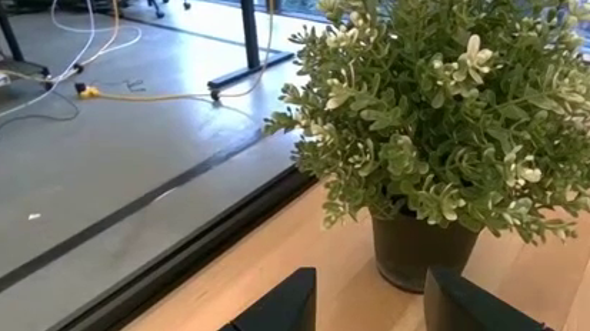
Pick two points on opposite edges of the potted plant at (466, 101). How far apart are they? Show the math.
Actual size ~ 15.1 cm
Edges: (297, 163), (581, 60)
Apparent size = sqrt((581 - 297)**2 + (163 - 60)**2) = 302 px
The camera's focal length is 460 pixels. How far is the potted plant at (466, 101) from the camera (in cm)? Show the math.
Depth = focal length * actual size / apparent size = 460 * 15.1 / 302 = 23.0 cm
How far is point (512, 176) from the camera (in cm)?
20.3
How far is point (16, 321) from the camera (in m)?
1.362
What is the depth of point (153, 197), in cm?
186.2
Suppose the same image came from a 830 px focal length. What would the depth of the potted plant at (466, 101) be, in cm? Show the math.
Depth = focal length * actual size / apparent size = 830 * 15.1 / 302 = 41.5 cm
